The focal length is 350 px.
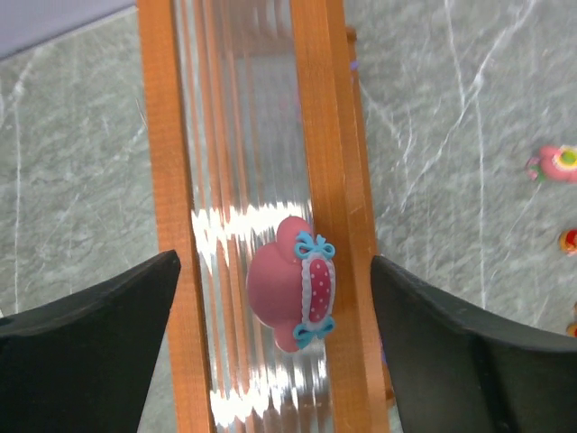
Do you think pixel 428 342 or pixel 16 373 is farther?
pixel 428 342

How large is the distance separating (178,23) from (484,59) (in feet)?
1.519

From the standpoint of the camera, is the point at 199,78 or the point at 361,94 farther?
the point at 361,94

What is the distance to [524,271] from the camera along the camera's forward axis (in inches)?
19.10

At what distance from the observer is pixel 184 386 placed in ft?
0.623

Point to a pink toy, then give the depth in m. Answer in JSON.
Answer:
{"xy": [294, 285], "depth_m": 0.155}

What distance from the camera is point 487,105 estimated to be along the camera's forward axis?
0.489 m

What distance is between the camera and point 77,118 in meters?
0.485

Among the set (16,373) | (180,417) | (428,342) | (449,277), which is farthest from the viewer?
(449,277)

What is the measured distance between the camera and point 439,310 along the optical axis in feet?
0.285

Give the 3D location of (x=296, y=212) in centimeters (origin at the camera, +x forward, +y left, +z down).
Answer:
(20.0, -0.5, -0.4)

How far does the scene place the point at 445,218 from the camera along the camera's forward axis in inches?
19.12

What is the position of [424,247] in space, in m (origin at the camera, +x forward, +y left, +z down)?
(0.485, -0.188, 0.040)

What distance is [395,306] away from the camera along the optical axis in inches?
4.50

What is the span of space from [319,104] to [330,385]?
154 mm

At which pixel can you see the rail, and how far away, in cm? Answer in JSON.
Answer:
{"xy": [330, 134], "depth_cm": 19.1}

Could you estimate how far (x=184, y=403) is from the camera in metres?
0.190

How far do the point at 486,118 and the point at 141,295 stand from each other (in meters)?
0.524

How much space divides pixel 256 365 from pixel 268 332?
0.020 m
